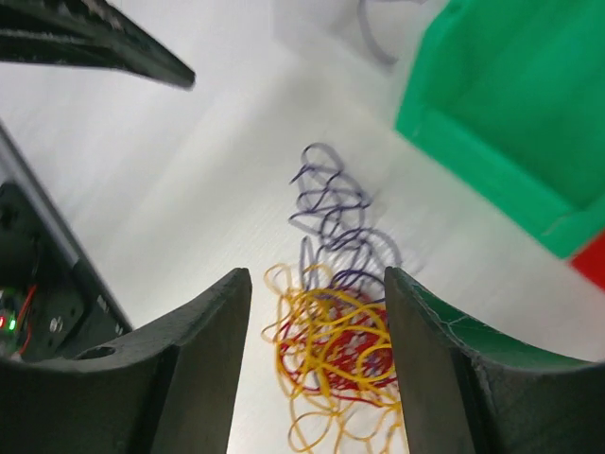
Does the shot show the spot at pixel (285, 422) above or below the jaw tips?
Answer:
The spot at pixel (285, 422) appears below the jaw tips in the shot.
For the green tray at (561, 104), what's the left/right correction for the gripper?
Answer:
It comes to 14.5 centimeters to the right.
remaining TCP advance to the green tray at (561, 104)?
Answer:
12.7 centimeters in the pointing direction.
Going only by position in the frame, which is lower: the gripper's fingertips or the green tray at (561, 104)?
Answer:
In the frame, the gripper's fingertips appear lower than the green tray at (561, 104).
